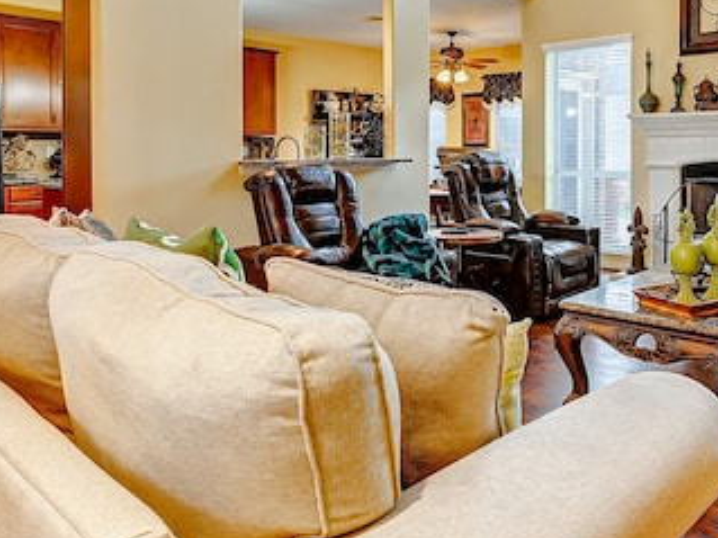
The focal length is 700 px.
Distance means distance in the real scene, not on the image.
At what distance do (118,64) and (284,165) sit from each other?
112 centimetres

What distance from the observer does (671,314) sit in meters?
2.57

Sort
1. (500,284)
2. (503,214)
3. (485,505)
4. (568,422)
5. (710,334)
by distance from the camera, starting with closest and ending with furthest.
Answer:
(485,505)
(568,422)
(710,334)
(500,284)
(503,214)

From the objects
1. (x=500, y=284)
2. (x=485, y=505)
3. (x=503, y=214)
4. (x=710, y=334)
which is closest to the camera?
(x=485, y=505)

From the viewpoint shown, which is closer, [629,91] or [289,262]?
[289,262]

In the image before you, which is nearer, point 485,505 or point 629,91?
point 485,505

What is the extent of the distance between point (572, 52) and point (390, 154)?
8.10 ft

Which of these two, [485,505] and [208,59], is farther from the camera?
[208,59]

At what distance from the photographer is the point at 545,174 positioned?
23.4 feet

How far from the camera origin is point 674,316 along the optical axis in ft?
8.37

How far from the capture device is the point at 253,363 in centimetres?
78

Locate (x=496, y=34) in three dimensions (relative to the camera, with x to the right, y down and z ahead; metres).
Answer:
(1.75, -3.00, 8.60)

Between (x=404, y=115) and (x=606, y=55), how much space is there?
2331 mm

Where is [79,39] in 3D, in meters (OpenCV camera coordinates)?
(-1.79, -1.52, 4.91)

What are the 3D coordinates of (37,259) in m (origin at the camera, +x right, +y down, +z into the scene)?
(-0.54, -0.02, 1.35)

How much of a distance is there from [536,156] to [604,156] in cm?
75

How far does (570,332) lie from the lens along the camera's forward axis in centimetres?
290

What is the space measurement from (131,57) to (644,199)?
176 inches

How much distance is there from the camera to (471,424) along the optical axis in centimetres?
107

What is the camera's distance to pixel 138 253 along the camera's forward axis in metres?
1.19

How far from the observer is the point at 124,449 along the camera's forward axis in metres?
0.96

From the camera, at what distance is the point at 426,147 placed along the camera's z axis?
585 cm

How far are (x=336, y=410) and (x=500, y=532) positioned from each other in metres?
0.24
